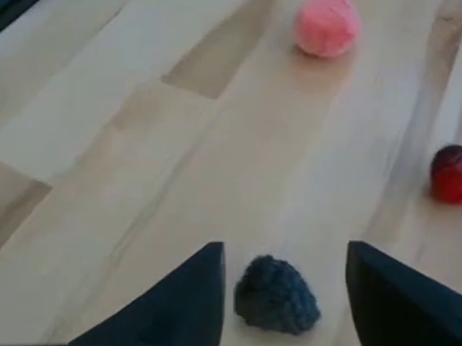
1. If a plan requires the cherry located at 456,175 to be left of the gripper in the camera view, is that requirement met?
no
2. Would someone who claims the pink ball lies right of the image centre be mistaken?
no
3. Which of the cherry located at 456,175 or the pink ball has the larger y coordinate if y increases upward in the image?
the pink ball
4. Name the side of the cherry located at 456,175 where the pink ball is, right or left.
left
